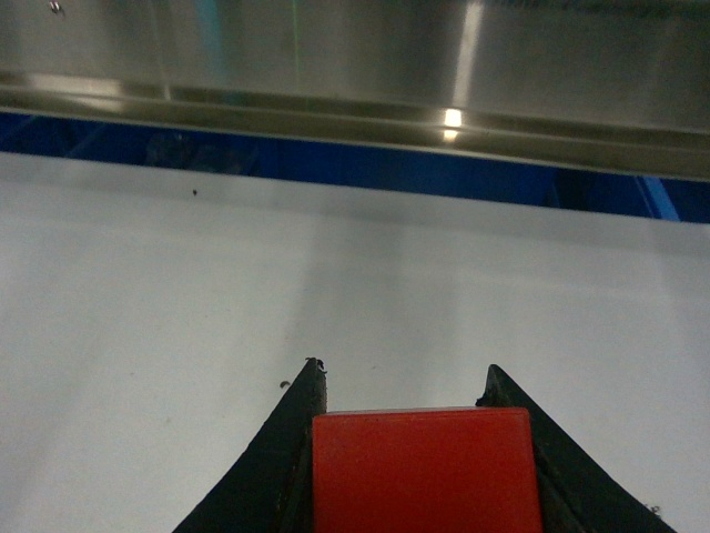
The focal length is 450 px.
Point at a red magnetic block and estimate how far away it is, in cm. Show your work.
Position in the image: (452, 471)
Endpoints: (314, 474), (534, 470)
Size in the image = √((534 − 314)² + (474 − 470)²) = 220 px
Actual size ≈ 3.4 cm
Distance = focal length × actual size ÷ size in the image = 450 × 3.4 ÷ 220 = 7.0 cm
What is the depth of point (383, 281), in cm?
34.1
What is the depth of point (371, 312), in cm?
32.5
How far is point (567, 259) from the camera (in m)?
0.353
